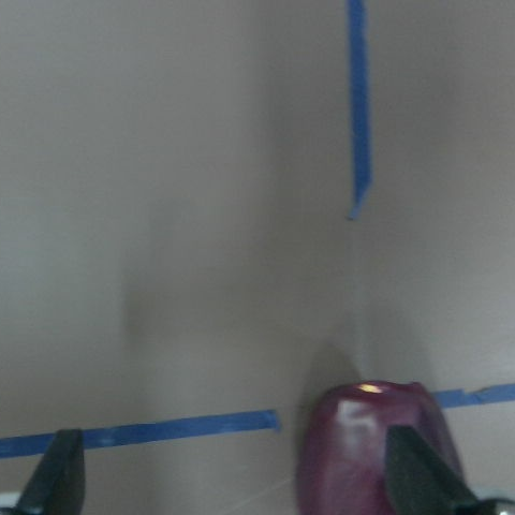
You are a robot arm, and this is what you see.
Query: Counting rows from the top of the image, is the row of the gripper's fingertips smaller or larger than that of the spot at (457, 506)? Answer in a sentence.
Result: The row number is smaller for the gripper's fingertips.
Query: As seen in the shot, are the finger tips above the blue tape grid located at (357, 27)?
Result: No.
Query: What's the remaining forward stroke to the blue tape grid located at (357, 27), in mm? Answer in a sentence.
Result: Only counting the approach direction, the blue tape grid located at (357, 27) is forward of the fingertip plane by 106 mm.
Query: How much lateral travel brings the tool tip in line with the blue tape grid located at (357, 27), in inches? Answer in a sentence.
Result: The left-right offset of the blue tape grid located at (357, 27) with respect to the end effector is 2.7 in to the right.
